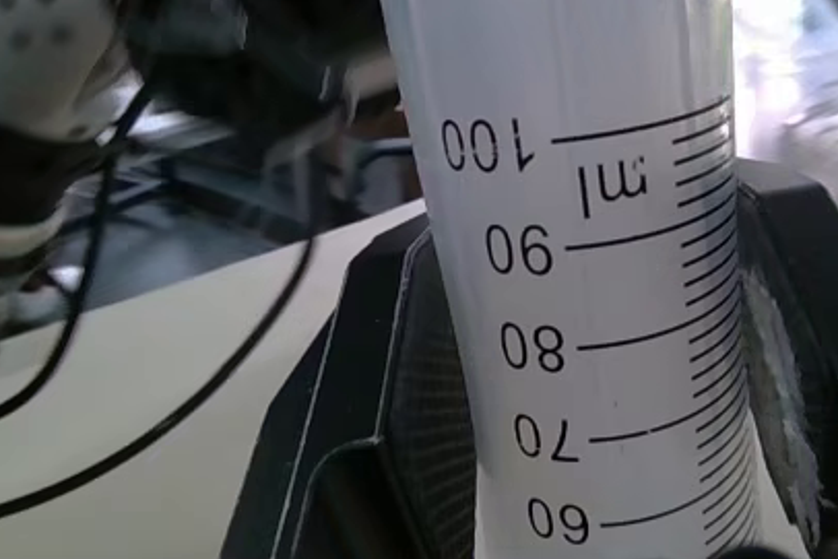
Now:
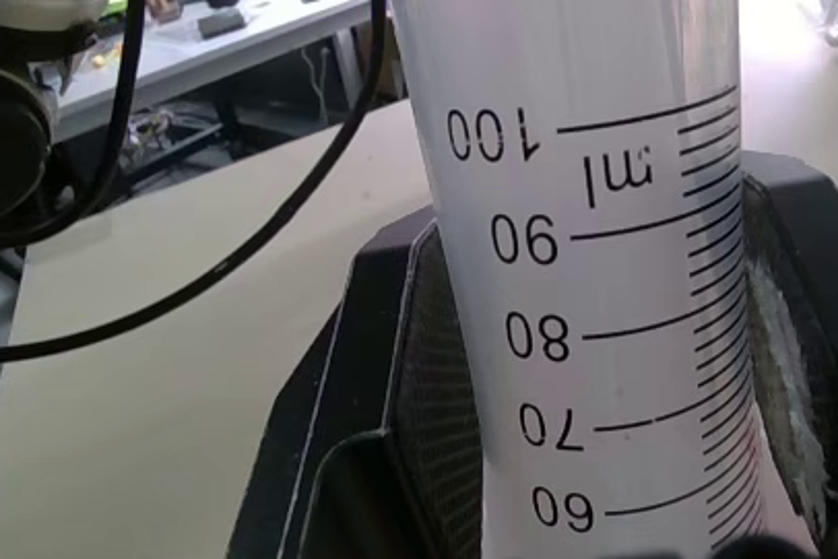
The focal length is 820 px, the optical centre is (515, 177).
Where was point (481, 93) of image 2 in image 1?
moved
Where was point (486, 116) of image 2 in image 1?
moved
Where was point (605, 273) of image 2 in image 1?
moved
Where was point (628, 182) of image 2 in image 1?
moved
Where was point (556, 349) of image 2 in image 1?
moved
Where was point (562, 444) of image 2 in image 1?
moved
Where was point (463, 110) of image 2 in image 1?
moved
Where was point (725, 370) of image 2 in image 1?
on the gripper
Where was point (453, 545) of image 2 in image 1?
on the gripper
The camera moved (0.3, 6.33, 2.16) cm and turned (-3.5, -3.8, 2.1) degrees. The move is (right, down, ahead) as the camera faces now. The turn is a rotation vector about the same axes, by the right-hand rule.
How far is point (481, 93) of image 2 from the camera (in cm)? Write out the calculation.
Same point in image 1: it moved, so can't triangulate
Depth ≈ 7.4 cm
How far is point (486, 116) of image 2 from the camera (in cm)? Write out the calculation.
Same point in image 1: it moved, so can't triangulate
Depth ≈ 7.5 cm
